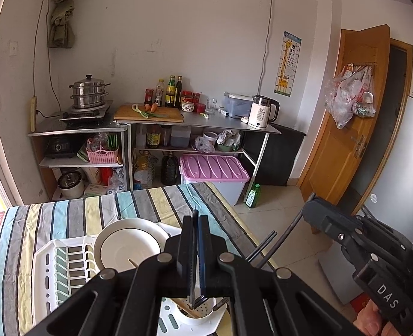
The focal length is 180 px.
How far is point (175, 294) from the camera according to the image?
2.46 inches

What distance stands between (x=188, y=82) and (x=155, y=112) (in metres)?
0.443

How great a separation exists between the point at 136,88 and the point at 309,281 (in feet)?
6.550

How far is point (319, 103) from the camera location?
5.212 ft

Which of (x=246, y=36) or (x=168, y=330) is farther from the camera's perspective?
(x=246, y=36)

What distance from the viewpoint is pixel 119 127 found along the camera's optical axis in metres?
0.992

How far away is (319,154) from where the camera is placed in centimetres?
174.6

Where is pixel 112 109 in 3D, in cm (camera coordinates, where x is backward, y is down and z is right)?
(-128.3, -47.9, -73.6)

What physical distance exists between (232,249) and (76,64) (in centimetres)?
161.5

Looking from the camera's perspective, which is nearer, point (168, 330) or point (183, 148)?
point (168, 330)

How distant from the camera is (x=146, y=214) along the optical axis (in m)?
0.473

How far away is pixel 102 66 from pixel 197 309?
158.5 cm

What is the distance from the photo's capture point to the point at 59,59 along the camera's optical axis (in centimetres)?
92.7

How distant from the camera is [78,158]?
106.1cm

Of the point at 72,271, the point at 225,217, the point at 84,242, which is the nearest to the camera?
the point at 72,271

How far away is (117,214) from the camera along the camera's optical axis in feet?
1.457

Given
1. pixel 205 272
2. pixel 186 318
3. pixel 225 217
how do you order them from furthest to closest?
pixel 225 217 > pixel 186 318 > pixel 205 272

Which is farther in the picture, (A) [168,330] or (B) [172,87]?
(B) [172,87]

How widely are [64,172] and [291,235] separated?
1975 millimetres

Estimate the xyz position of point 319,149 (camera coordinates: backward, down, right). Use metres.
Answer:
(-1.758, -0.206, 1.258)

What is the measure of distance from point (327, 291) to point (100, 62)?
8.184 feet

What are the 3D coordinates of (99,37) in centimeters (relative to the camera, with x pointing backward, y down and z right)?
(-98.4, -103.1, -81.0)

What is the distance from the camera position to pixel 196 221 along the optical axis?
122 mm
